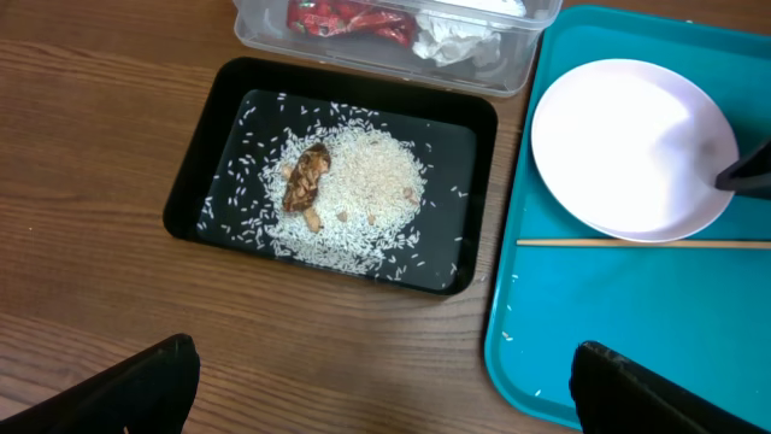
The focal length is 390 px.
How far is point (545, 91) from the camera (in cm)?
39.6
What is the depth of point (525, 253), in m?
0.354
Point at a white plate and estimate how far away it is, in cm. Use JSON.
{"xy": [635, 140], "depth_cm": 37.7}
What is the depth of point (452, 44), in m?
0.378
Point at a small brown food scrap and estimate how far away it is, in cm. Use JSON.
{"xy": [315, 162], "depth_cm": 36.7}
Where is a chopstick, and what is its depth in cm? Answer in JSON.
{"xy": [574, 241], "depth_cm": 35.4}
